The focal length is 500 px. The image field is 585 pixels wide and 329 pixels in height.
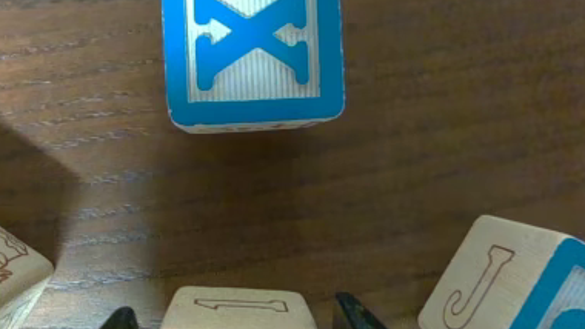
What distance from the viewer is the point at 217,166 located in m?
0.12

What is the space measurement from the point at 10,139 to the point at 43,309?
41mm

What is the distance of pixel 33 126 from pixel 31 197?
0.02 meters

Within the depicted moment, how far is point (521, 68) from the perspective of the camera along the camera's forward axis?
12.3 centimetres

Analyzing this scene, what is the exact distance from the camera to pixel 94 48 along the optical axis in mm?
111

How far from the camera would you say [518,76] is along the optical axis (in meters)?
0.12

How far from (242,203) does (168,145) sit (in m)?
0.02

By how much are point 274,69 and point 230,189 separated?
3.9 cm

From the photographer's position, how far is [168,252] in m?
0.11

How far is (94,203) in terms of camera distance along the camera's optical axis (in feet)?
0.36

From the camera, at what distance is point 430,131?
121mm

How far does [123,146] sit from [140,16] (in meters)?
0.03

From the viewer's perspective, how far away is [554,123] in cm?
12.4

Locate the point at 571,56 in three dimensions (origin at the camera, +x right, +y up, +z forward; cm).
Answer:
(6.4, 2.5, 12.5)

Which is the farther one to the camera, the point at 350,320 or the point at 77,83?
the point at 77,83

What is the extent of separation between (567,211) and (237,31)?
0.09 m

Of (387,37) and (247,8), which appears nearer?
(247,8)

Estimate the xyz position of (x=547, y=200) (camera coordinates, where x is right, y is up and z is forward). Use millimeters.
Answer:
(58, -8, 124)

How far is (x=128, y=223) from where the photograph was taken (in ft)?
0.37

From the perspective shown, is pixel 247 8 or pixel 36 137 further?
pixel 36 137

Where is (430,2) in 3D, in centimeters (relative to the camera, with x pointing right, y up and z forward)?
(3.1, 3.8, 12.1)
